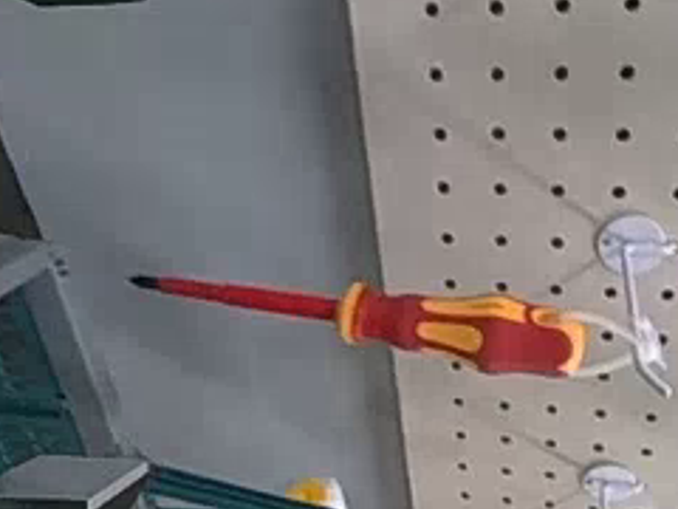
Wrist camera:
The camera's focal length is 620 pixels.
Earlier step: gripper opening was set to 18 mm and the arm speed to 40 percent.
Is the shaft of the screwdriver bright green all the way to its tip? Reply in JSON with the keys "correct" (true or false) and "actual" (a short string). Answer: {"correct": false, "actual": "the shaft is red with a dark tip"}
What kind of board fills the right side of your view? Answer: A light-coloured pegboard with rows of holes
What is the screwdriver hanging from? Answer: The screwdriver is hanging by a pale loop from a white hook.
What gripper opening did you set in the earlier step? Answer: 18 mm
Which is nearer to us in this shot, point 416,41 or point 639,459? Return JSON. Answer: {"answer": "point 416,41"}
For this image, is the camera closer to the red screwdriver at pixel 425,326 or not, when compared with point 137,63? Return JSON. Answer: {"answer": true}
